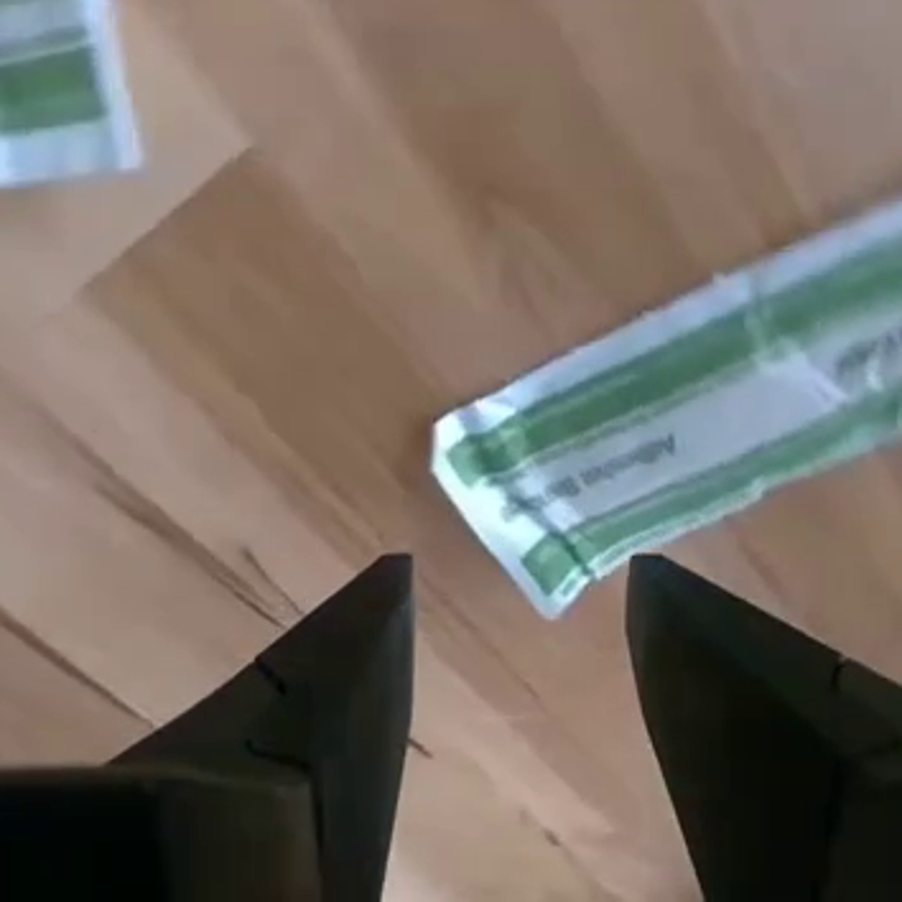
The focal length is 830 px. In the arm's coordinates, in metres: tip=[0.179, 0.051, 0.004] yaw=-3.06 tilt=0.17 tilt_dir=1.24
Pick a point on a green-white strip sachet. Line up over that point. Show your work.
Green-white strip sachet: at (770, 368)
Spot straight below the gripper: (533, 502)
Gap right in the image ≈ 0.031 m
Gap up in the image ≈ 0.024 m
Image right, in the arm's axes = (cos(yaw), sin(yaw)) = (cos(-3.06), sin(-3.06)) = (-0.997, -0.082)
Image up, in the arm's axes = (-sin(yaw), cos(yaw)) = (0.082, -0.997)
Move = gap right · image right + gap up · image up = 0.031 · (-0.997, -0.082) + 0.024 · (0.082, -0.997) = (-0.029, -0.026) m
New position = tip + move = (0.179, 0.051) + (-0.029, -0.026) = (0.150, 0.025) m
Distance to move = √((-0.029)² + (-0.026)²) = 0.039 m
Lined up already (within 0.02 m)? 0.039 ≥ 0.02, so no
